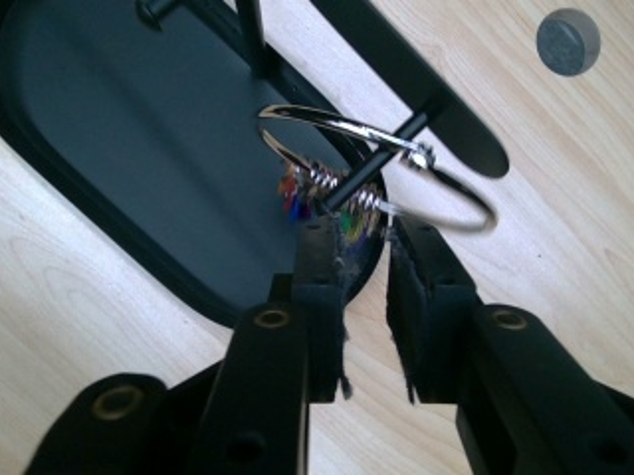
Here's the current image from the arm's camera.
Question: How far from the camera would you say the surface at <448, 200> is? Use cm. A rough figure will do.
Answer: 31 cm, roughly.

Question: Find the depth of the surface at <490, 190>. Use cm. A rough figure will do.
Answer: Its depth is about 31 cm.

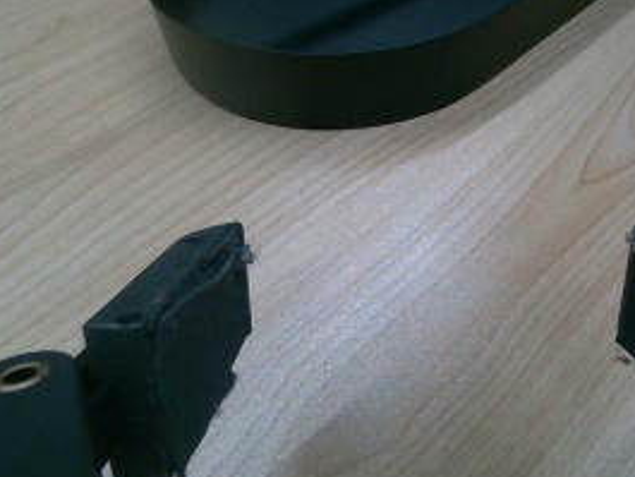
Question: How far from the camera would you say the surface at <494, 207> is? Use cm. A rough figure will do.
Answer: 16 cm, roughly.

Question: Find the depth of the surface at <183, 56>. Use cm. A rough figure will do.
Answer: Its depth is about 20 cm.

